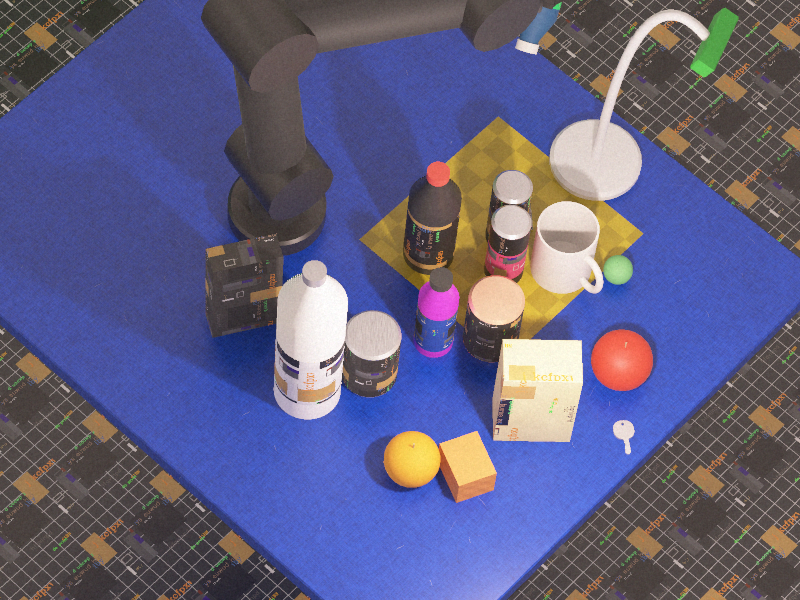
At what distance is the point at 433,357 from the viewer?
418.0cm

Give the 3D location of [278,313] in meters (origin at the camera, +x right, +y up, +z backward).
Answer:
(-0.152, -0.017, -3.945)

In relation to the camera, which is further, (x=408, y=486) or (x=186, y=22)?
(x=186, y=22)

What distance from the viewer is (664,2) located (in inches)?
221.12

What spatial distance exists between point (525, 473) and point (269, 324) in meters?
0.396

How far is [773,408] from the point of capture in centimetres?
522.4

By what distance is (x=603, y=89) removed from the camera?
5.518 meters

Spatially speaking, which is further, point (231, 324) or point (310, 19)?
point (231, 324)

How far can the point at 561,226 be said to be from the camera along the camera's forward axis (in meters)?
4.241

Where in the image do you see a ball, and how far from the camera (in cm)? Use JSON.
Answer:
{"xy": [618, 269], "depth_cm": 421.9}

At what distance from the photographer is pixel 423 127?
4.358 meters

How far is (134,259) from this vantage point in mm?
4229

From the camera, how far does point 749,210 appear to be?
541.1 cm

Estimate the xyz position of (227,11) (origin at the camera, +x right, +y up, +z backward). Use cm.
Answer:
(-20.9, 34.9, -382.5)

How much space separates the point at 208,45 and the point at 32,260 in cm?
41.9

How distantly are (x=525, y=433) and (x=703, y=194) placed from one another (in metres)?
0.463

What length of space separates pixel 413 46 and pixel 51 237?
0.586 metres
